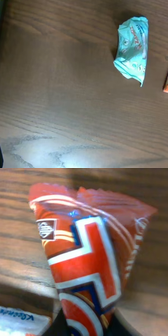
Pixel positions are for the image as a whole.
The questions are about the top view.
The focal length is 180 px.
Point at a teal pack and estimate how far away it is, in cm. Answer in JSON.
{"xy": [133, 47], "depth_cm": 30.6}
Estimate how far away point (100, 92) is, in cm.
33.6
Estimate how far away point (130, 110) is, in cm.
33.9
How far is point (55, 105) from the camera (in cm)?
33.0
